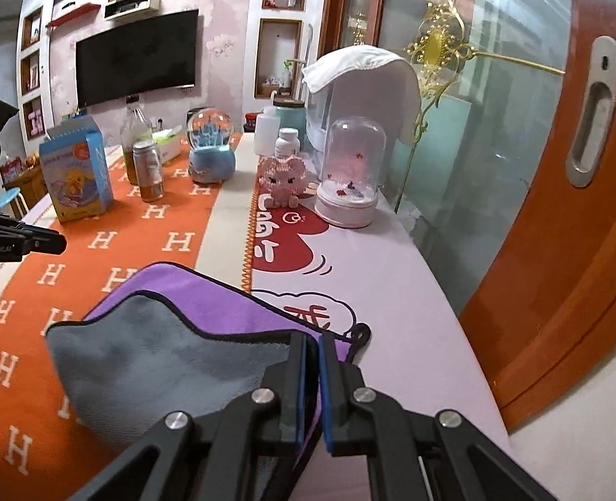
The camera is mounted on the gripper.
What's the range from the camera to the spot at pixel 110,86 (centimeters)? 151.2 cm
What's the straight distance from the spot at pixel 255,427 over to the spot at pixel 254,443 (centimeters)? 0.6 cm
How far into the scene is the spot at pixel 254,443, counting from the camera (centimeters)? 5.8 cm
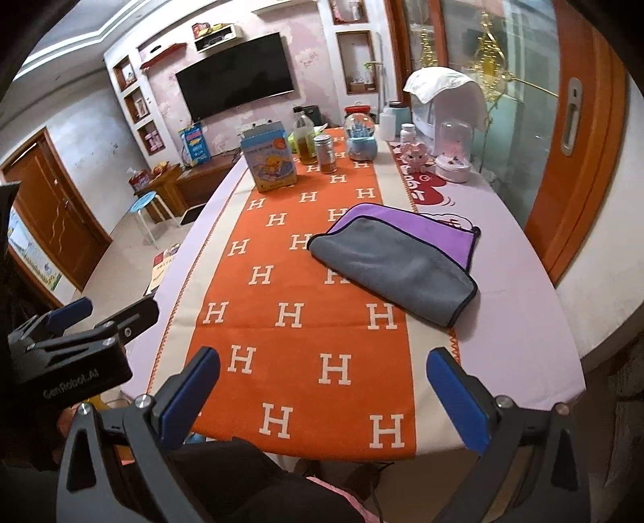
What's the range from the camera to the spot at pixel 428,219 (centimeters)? 48.5 cm
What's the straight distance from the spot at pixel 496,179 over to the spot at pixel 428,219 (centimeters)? 51.1 cm
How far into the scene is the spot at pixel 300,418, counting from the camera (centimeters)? 29.1 cm
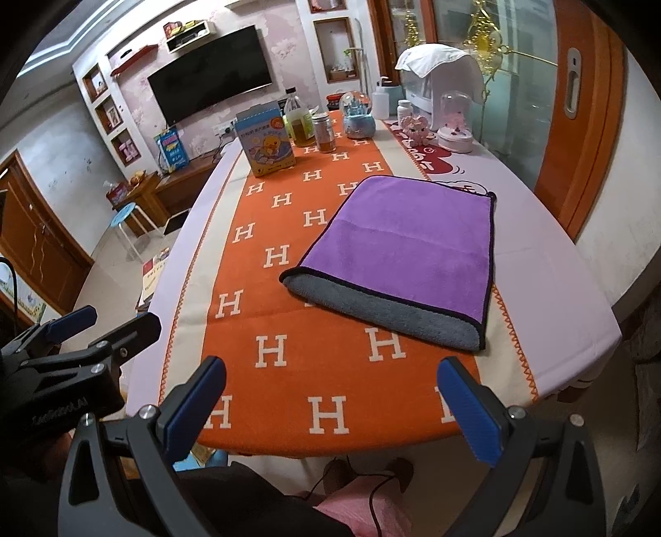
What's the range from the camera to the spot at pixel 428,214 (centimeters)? 41.9 cm
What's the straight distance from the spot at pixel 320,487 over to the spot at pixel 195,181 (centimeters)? 246.8 cm
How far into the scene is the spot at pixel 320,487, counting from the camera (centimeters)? 74.7 cm
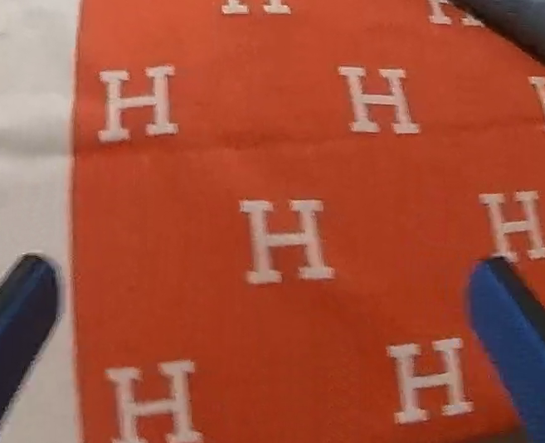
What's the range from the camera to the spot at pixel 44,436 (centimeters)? 24.0 cm
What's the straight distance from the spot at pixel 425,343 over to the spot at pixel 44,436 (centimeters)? 21.5 cm
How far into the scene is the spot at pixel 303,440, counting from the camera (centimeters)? 25.8 cm
